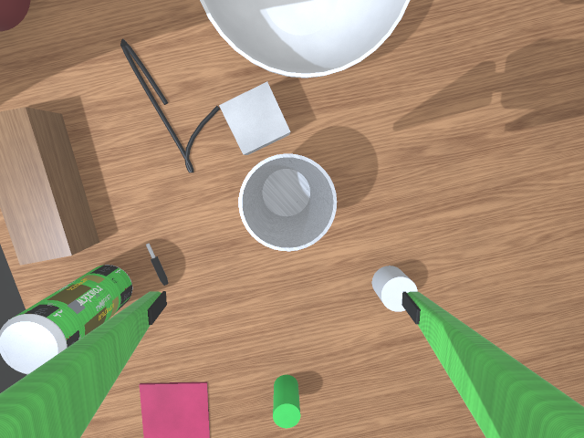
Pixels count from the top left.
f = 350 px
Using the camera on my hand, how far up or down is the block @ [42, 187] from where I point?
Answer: Up by 0.7 inches.
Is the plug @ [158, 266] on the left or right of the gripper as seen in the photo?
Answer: Left.
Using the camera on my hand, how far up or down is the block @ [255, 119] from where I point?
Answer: Up by 3.2 inches.
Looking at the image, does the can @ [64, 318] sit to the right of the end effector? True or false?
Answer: False.
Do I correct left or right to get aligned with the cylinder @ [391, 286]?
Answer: Right.
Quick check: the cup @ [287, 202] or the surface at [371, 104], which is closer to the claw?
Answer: The cup @ [287, 202].
